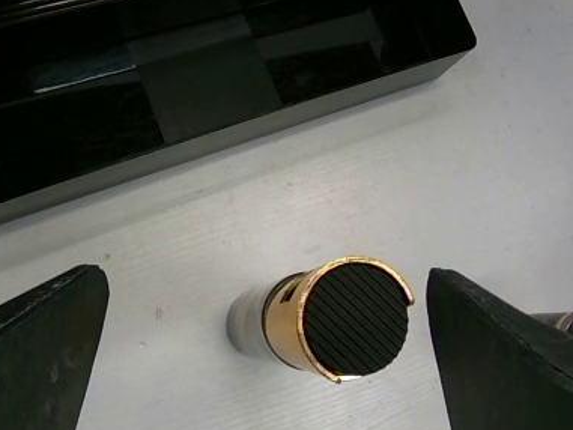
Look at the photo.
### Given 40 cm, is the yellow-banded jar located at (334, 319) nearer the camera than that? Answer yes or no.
yes

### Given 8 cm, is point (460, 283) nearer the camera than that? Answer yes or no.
no

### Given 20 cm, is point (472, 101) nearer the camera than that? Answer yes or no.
no

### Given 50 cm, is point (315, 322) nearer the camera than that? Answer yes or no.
yes

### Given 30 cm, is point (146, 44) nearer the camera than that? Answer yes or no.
no

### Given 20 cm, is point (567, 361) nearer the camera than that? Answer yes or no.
yes

